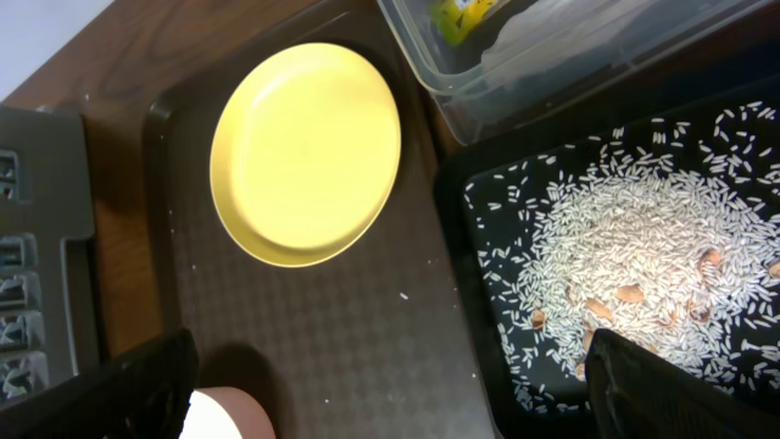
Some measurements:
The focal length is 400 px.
Input: How far is the black tray at (580,122) from the fingertips, broken down into sideways, up-down and forward-back? No need to be exact. Reply in plain English.
Output: Move 0.12 m right, 0.02 m up and 0.19 m forward.
Input: What is the projected distance from the fingertips to the yellow plate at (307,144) along the approach direction? No need to be exact. Reply in plain English.
Output: I'd say 0.26 m.
Input: How far laterally do the gripper fingers have to travel to be aligned with the yellow plate? No need to be exact. Reply in plain English.
Output: Best guess: 0.07 m left.
